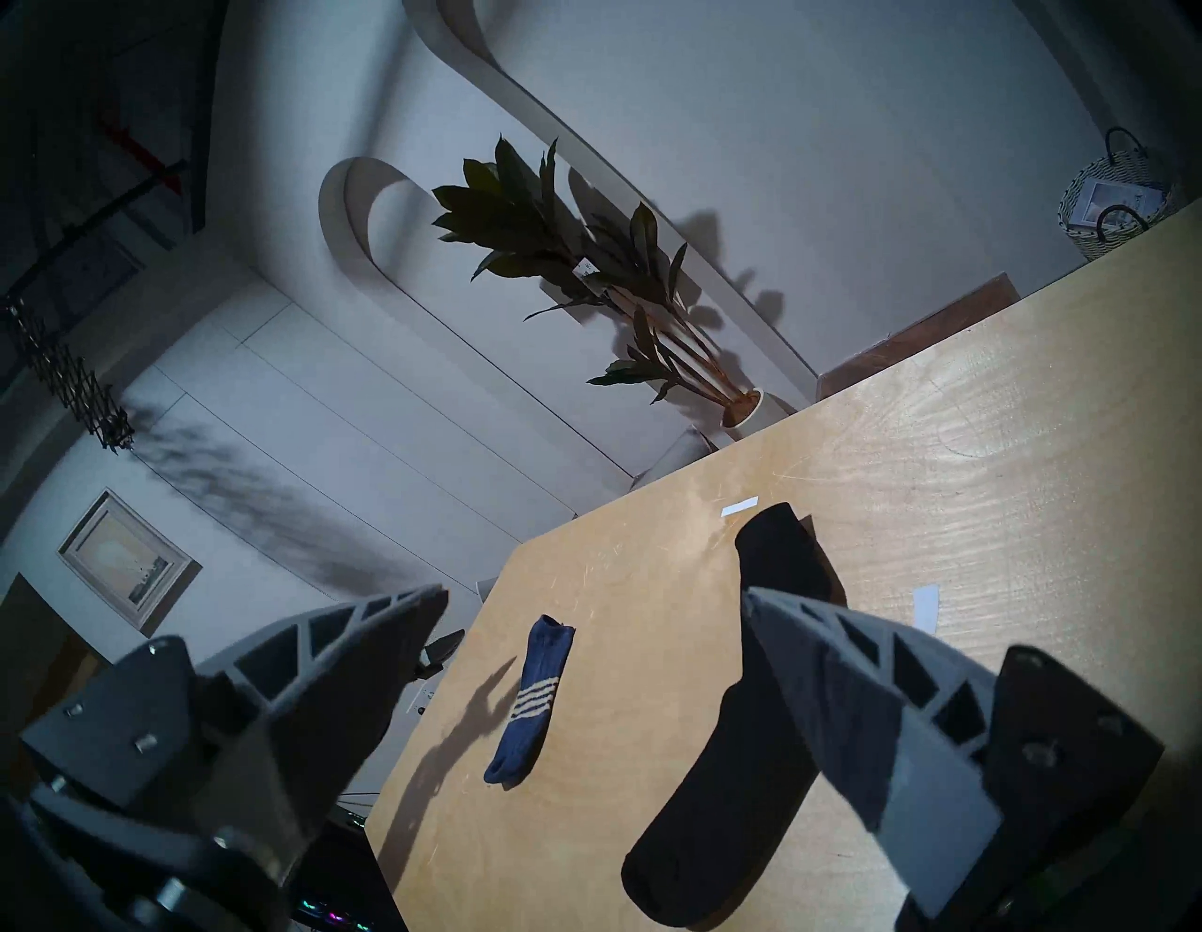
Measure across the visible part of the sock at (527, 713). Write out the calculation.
Real span ≈ 18.3 cm
Opposite edges: (505, 783), (557, 622)
Apparent span = √((557 − 505)² + (783 − 622)²) = 169 px
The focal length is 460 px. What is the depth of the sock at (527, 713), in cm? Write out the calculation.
Depth = focal length × real span ÷ apparent span = 460 × 18.3 ÷ 169 = 49.8 cm
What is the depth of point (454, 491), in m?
2.653
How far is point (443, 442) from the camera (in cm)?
271.0
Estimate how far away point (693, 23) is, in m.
1.143
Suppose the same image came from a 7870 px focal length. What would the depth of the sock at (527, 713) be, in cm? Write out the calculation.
Depth = focal length × real span ÷ apparent span = 7870 × 18.3 ÷ 169 = 852.2 cm
